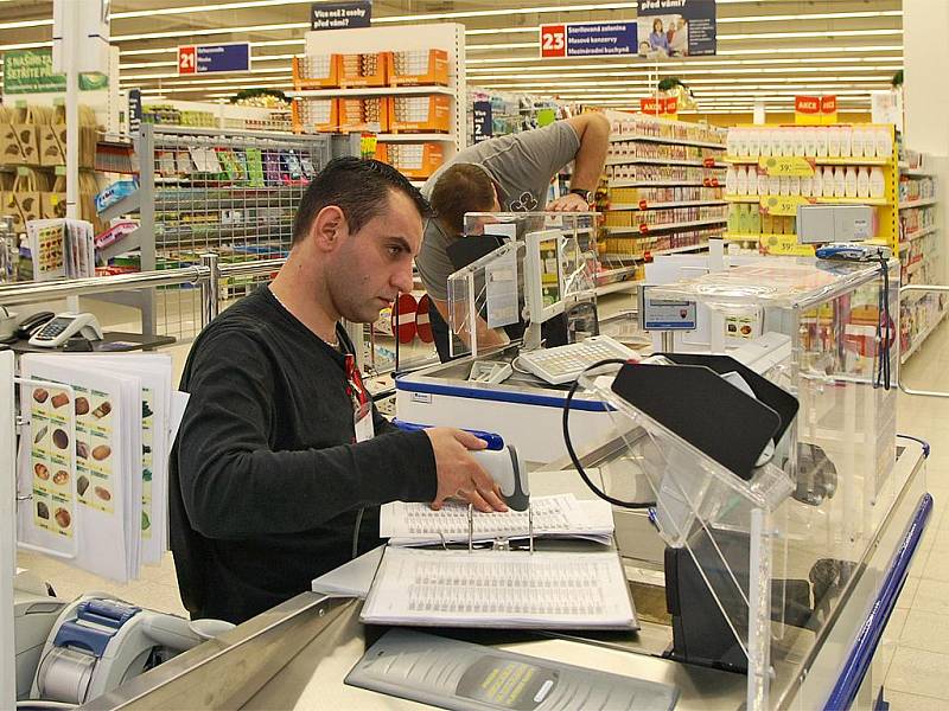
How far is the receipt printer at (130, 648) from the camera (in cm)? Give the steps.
Opposite edges: (45, 706), (213, 620)
True span: about 27.5 cm
Apparent span = sqrt((213 - 45)^2 + (706 - 620)^2) = 189 px
Focal length: about 1060 px
Distance from the camera = focal length * true span / apparent span = 1060 * 27.5 / 189 = 154.2 cm
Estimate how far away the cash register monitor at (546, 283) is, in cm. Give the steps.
Opposite edges: (542, 230), (544, 322)
True span: about 31.7 cm
Apparent span = sqrt((544 - 542)^2 + (322 - 230)^2) = 92 px
Distance from the camera = focal length * true span / apparent span = 1060 * 31.7 / 92 = 365.2 cm
